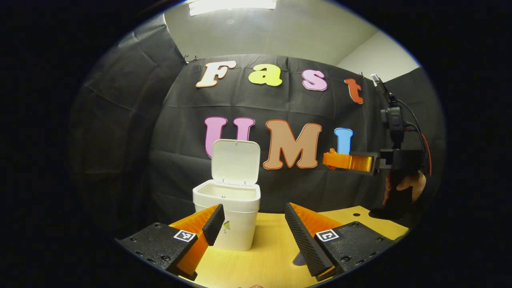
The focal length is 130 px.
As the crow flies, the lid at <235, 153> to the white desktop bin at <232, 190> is 18 cm.
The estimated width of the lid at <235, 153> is 19 cm.
